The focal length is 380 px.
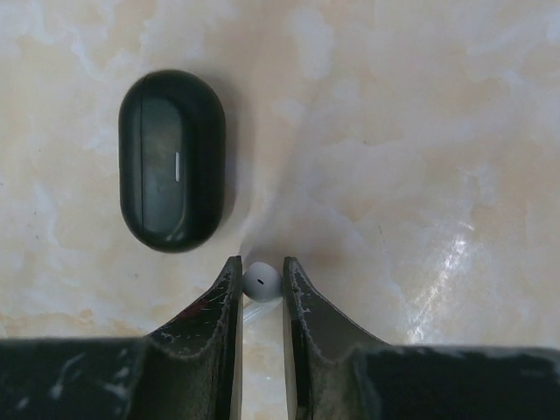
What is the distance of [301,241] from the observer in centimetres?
15.1

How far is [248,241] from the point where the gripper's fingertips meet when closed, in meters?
0.01

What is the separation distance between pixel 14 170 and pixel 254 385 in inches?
5.68

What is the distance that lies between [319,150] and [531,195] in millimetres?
77

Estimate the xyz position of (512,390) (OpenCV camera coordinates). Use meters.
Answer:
(0.020, 0.015, 0.032)

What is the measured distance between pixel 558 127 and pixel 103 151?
6.82 inches

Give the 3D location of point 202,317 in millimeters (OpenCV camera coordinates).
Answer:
(-18, 25, 86)

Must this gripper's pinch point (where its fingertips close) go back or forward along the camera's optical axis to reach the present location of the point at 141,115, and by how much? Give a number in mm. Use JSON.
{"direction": "back", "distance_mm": 19}

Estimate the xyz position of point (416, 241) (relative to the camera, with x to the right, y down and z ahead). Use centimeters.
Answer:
(5.2, 1.2, 14.3)

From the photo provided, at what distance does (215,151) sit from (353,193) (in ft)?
0.18

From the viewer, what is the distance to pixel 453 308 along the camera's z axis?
5.70 inches

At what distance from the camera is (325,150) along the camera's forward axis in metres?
0.14

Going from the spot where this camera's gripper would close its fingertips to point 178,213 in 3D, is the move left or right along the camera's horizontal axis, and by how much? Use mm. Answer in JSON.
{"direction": "left", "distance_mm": 31}

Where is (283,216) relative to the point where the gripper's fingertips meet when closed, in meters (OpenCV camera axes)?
(0.006, -0.019, 0.002)

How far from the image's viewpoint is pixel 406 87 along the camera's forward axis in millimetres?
136

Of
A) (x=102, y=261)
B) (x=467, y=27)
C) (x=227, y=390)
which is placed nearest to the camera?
(x=227, y=390)

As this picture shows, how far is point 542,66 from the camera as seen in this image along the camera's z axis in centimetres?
12.7

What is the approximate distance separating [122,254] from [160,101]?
73 mm

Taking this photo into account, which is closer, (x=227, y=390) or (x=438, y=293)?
(x=227, y=390)

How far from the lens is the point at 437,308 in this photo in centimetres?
14.6

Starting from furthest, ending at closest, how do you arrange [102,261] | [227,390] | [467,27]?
[102,261], [467,27], [227,390]

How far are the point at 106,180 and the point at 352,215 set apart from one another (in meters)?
0.10

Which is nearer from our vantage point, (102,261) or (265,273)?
(265,273)

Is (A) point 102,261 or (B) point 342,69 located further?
(A) point 102,261

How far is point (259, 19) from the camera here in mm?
141

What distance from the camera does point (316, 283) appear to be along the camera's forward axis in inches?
6.00

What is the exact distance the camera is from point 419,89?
135 mm
